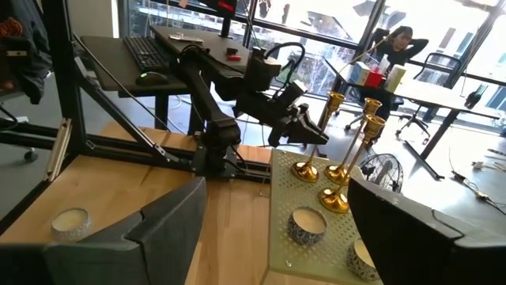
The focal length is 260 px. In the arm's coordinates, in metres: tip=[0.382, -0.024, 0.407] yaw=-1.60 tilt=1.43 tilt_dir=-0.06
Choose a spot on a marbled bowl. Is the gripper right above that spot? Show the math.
Marbled bowl: pixel (306, 220)
Where the gripper would land: below the picture
Gap right in the picture ≈ 0.119 m
Gap up in the picture ≈ 0.220 m
Picture right, in the arm's axes = (cos(yaw), sin(yaw)) = (cos(-1.60), sin(-1.60)) = (-0.029, -1.000)
Picture up, in the arm's axes = (-sin(yaw), cos(yaw)) = (1.000, -0.029)
Move = gap right × picture right + gap up × picture up = 0.119 × (-0.029, -1.000) + 0.220 × (1.000, -0.029) = (0.217, -0.125) m
Target = tip + move = (0.382, -0.024) + (0.217, -0.125) = (0.599, -0.149) m
Length of the move = √(0.217² + (-0.125)²) = 0.250 m
Lined up (within 0.02 m)? 0.250 ≥ 0.02, so no
